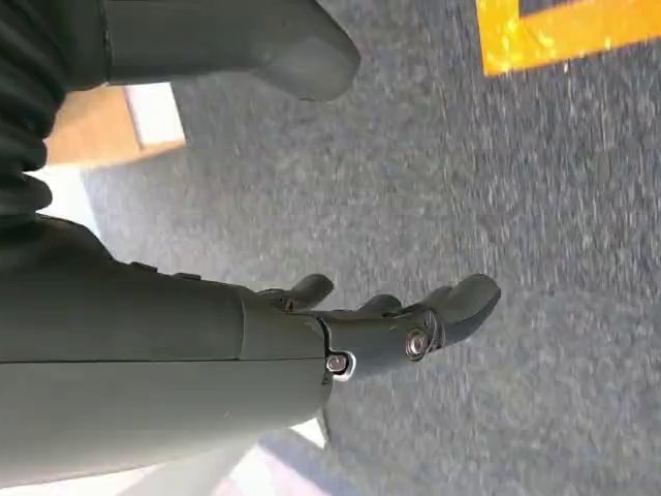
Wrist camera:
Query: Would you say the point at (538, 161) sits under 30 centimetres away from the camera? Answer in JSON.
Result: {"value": false}
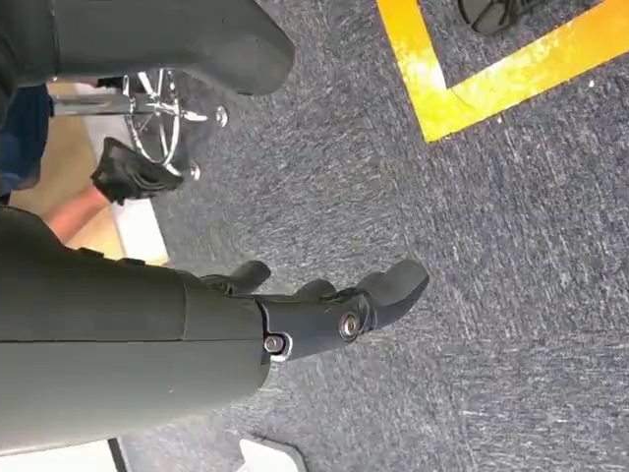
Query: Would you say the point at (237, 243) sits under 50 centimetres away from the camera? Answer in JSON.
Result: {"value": false}
